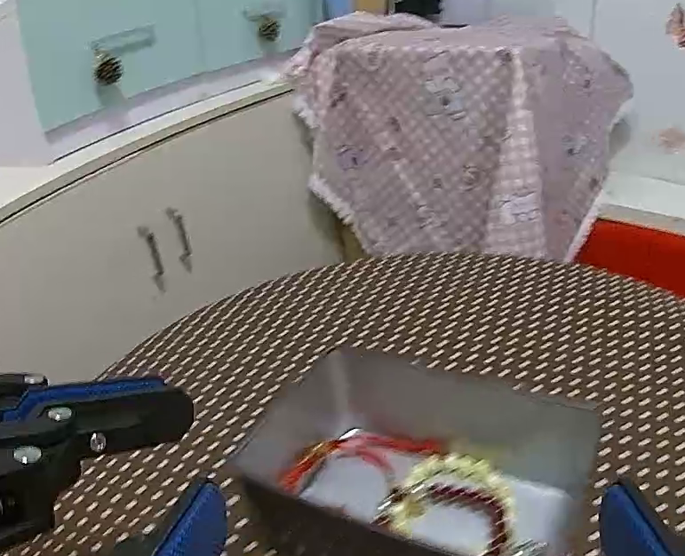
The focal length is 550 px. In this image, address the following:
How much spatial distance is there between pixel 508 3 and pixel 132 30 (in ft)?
3.665

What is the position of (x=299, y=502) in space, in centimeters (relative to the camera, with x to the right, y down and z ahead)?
(-1.8, 8.5, 19.7)

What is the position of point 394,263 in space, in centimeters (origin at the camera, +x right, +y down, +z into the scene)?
(4.6, -1.3, 48.3)

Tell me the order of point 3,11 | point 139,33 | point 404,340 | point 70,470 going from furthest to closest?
1. point 139,33
2. point 3,11
3. point 404,340
4. point 70,470

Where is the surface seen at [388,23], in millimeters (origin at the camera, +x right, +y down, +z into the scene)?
(93, -601, 1192)

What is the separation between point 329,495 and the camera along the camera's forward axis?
273 millimetres

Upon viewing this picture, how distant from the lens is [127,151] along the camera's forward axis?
81.3 centimetres

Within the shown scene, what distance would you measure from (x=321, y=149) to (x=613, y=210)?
76.9 centimetres

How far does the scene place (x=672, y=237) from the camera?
1.201 m

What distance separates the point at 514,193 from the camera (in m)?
0.943

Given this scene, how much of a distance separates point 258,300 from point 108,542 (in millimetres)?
241

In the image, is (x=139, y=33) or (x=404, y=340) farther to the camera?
(x=139, y=33)

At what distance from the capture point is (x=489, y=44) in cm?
94.6

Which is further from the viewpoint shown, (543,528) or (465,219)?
(465,219)

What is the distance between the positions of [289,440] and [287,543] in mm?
51

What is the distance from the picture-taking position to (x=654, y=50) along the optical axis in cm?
129.0

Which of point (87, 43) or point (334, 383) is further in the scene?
point (87, 43)

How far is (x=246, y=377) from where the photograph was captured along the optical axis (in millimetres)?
370

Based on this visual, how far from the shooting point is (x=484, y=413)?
25.1 cm

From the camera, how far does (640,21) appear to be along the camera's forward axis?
4.181ft

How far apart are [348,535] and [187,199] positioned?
0.816 metres

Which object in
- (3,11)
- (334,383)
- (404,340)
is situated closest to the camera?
(334,383)

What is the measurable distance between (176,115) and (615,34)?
3.973 feet
